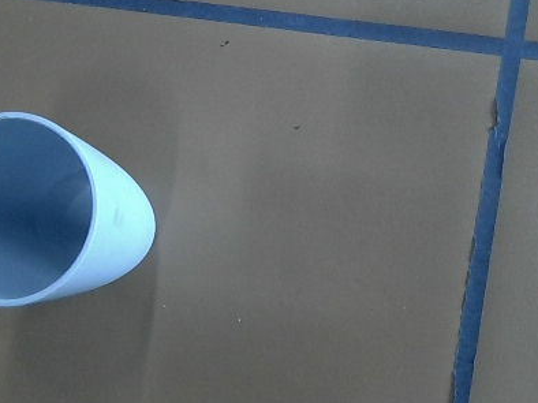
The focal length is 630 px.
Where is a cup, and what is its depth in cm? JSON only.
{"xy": [30, 217], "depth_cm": 33.9}
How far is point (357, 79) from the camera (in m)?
0.352
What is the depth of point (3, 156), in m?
0.290
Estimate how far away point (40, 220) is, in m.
0.346
